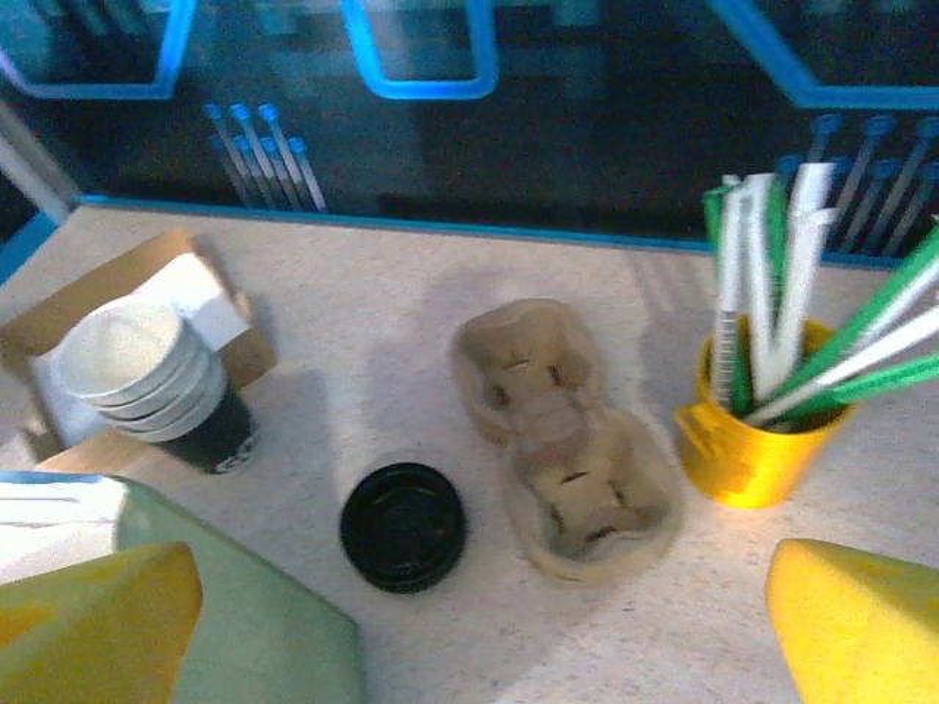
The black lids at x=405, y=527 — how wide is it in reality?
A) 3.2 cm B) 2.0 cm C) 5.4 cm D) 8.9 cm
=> D) 8.9 cm
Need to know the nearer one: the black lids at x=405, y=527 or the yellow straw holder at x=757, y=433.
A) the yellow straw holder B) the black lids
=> A) the yellow straw holder
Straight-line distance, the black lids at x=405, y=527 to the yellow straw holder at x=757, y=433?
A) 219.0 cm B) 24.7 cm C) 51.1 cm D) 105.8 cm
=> B) 24.7 cm
